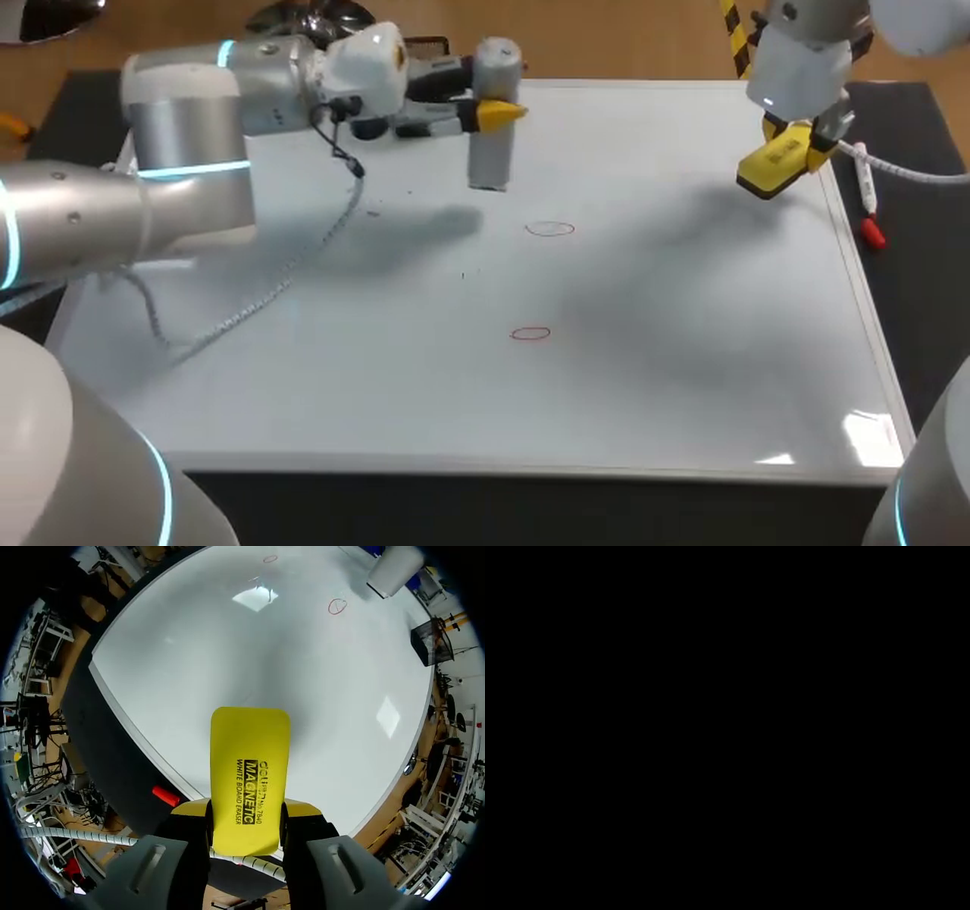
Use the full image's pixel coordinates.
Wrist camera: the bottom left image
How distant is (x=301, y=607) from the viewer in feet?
0.538

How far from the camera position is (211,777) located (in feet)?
0.285

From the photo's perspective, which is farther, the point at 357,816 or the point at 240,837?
the point at 357,816

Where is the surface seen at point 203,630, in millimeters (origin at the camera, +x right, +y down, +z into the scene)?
(-55, -130, 171)

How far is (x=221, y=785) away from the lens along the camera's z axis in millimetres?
86

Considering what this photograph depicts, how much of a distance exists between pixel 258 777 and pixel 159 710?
0.512ft

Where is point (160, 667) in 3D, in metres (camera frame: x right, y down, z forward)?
(-0.113, -0.083, 0.175)

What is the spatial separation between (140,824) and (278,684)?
0.302 meters

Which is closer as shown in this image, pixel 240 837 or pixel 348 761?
pixel 240 837

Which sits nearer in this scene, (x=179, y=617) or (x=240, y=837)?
(x=240, y=837)

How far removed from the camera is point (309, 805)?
85 millimetres

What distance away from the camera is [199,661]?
0.173m

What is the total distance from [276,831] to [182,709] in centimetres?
15.9

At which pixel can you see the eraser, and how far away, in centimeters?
(250, 766), 8.6 centimeters

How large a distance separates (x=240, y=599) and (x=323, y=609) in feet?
0.401

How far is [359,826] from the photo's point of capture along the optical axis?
0.582 feet

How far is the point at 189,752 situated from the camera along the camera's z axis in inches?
7.03

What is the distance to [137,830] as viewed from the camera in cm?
19.4
